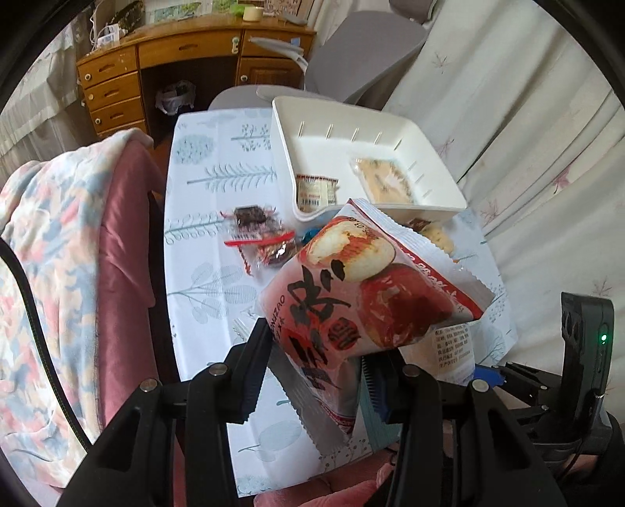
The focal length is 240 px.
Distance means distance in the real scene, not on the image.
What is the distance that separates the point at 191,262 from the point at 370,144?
17.07 inches

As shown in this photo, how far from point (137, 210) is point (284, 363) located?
2.034 feet

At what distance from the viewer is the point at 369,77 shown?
50.6cm

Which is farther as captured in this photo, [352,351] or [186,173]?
[186,173]

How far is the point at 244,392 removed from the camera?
0.229 ft

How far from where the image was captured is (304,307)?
0.313ft

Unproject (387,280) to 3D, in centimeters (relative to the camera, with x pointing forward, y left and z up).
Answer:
(8.2, -2.7, -0.6)

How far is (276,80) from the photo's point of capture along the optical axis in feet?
3.16

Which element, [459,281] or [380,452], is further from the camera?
[380,452]

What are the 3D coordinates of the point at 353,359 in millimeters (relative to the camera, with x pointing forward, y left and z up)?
(85, -16, -36)

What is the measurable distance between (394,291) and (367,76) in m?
0.70

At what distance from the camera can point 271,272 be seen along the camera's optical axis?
30.8cm

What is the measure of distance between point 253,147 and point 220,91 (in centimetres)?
134.8

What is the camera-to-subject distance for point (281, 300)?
104 mm

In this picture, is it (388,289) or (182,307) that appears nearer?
(388,289)

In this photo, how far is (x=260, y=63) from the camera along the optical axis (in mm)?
840

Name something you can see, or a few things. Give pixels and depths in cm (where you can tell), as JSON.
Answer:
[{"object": "tree-print cloth", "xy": [206, 218], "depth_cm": 31.3}, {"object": "white storage bin", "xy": [441, 194], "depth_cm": 40.4}, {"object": "blanket-covered chair", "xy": [70, 242]}, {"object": "small labelled packet", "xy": [316, 191], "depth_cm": 35.7}, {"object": "wooden desk", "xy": [164, 70]}, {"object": "pale cracker pack", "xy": [385, 179], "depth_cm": 39.7}]

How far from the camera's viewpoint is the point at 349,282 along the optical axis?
0.09m
